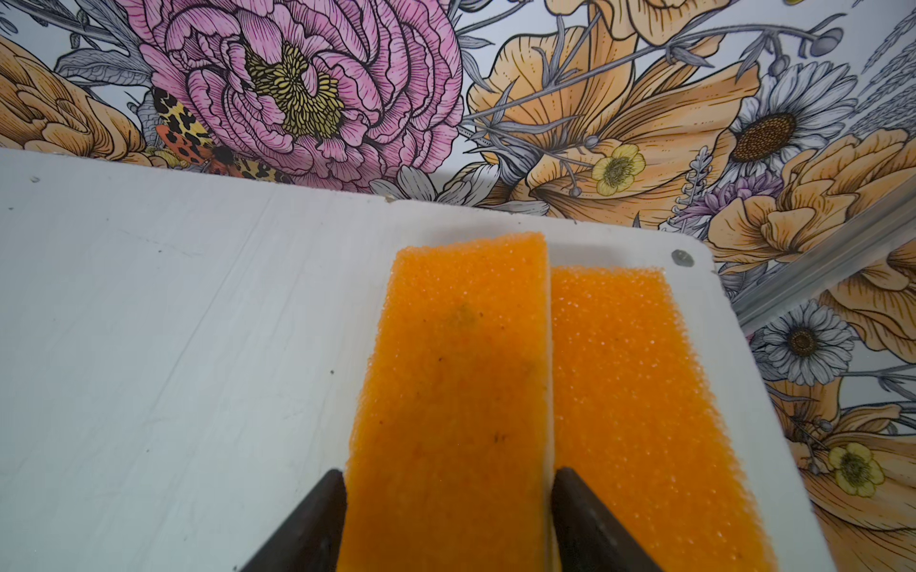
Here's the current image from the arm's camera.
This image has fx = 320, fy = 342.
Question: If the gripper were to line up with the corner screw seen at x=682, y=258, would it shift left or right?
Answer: Hmm, right.

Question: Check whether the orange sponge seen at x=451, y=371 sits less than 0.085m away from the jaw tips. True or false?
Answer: true

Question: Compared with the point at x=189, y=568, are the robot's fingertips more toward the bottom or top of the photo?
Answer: The robot's fingertips are nearer the top of the photo than the point at x=189, y=568.

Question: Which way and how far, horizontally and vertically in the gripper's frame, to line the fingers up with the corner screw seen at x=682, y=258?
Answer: Go 138mm to the right and 26mm up.

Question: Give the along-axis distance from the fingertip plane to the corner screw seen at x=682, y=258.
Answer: Approximately 114mm.

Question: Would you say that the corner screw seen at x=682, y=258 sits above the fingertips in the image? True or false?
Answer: True.

